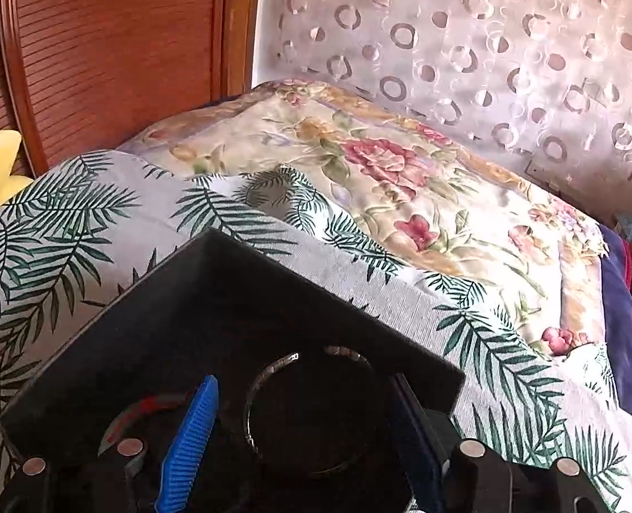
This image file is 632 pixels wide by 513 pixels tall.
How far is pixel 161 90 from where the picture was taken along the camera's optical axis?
0.922 m

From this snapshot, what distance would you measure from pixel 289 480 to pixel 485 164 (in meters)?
1.201

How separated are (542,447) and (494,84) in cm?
185.0

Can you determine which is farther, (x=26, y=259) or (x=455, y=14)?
(x=455, y=14)

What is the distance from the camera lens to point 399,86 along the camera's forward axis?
174.1 centimetres

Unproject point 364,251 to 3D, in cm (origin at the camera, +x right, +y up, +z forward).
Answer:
(8.9, 0.9, 63.6)

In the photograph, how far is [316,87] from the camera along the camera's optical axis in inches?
47.46

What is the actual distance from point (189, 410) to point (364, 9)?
2041 millimetres

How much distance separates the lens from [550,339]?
0.571 m

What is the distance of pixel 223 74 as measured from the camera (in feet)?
3.736

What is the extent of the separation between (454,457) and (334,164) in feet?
2.827

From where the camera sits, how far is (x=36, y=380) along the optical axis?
8.9cm

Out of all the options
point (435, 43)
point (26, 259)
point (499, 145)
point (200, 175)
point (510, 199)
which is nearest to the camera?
point (26, 259)

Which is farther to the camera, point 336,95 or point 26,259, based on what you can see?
point 336,95

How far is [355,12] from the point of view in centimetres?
156.1

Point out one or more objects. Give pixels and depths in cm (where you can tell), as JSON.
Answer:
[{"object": "black jewelry box", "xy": [213, 308], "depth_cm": 17.2}, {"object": "silvery bangle", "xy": [298, 415]}, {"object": "leaf-print cloth", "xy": [22, 264], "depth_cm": 19.5}, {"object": "red-and-dark bracelet", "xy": [146, 407]}]

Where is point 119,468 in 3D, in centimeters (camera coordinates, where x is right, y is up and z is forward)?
(-4.3, -4.5, 5.6)

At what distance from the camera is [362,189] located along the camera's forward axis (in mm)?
813
